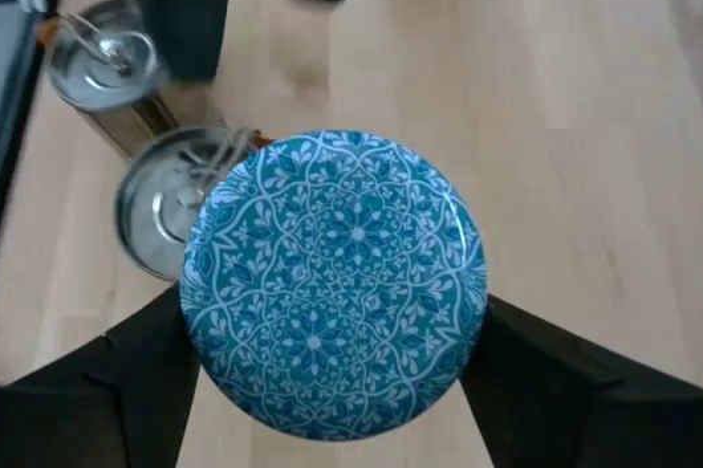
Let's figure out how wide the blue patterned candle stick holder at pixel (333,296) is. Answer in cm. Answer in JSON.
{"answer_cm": 5.7}
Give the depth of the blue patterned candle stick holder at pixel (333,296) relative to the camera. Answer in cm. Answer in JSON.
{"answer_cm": 8.0}
